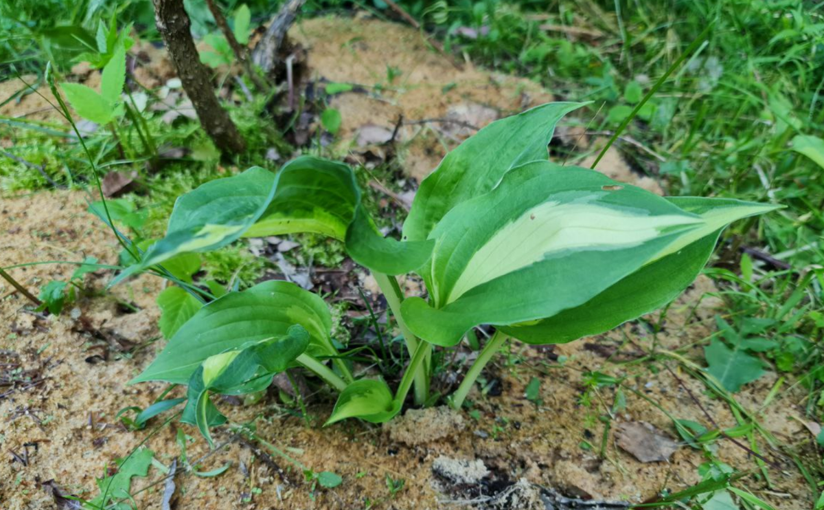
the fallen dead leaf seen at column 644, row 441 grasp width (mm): 19
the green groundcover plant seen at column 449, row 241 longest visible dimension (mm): 265
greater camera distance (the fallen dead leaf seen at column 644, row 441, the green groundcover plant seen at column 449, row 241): fallen dead leaf
